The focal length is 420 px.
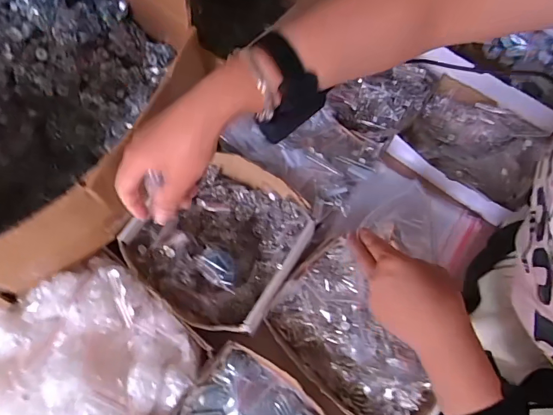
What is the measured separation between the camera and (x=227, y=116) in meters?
0.348

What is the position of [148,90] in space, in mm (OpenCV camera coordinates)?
(-164, -150, 526)

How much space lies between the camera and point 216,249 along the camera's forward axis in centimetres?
58.3

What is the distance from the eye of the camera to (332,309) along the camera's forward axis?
1.865 feet

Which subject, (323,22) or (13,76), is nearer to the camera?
(323,22)

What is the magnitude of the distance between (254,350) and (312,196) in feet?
0.743

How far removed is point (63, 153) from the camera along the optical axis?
1.852 ft

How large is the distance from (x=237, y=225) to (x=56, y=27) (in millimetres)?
355

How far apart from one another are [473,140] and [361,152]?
0.197 metres

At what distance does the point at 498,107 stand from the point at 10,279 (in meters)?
0.728

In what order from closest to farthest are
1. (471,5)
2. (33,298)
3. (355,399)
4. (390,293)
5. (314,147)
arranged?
(471,5) < (390,293) < (33,298) < (355,399) < (314,147)

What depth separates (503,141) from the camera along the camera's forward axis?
66.3 cm

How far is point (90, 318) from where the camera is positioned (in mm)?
484

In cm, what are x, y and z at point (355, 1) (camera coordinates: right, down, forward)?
(6.5, -17.1, 34.3)

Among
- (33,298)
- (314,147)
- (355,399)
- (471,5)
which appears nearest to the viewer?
(471,5)

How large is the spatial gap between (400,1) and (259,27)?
0.436 metres

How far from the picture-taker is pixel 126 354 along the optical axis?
1.640ft

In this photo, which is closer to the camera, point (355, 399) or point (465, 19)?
point (465, 19)

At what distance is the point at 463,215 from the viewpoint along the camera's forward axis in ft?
2.163

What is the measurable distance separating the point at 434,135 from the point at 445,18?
0.387 meters

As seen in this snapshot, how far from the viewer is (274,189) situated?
597mm

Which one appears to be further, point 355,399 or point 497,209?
point 497,209

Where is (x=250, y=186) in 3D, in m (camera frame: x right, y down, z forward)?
(-0.039, -0.032, 0.620)
